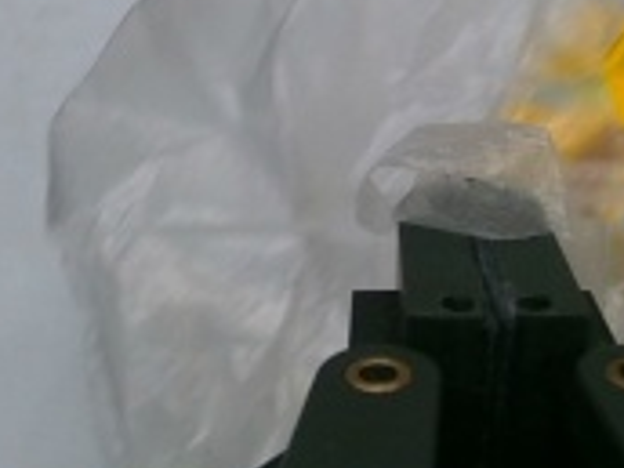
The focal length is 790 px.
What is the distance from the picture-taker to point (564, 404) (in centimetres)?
7.6

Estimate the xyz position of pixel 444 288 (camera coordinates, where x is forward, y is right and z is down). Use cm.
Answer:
(8.4, 1.4, 0.6)

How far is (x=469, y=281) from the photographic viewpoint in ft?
0.282

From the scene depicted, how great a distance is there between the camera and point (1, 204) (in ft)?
1.045

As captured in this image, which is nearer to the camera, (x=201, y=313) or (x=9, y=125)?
(x=201, y=313)

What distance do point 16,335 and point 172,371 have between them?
0.416 ft

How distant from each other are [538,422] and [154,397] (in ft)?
0.373

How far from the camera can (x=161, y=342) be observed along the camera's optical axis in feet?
0.580

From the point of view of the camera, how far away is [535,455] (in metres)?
0.079

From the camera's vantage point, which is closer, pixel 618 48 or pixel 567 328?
pixel 567 328

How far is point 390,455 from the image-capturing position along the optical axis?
0.061 metres

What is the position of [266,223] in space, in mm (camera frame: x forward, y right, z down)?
(178, -10, -3)

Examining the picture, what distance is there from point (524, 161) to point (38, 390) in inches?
8.15

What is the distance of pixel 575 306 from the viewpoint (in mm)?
79

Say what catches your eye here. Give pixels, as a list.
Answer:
- bag [339,41]

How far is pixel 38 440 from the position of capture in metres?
0.256

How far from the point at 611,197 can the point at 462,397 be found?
65mm

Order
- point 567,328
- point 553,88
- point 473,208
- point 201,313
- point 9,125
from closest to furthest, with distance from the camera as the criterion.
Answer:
point 567,328 < point 473,208 < point 553,88 < point 201,313 < point 9,125
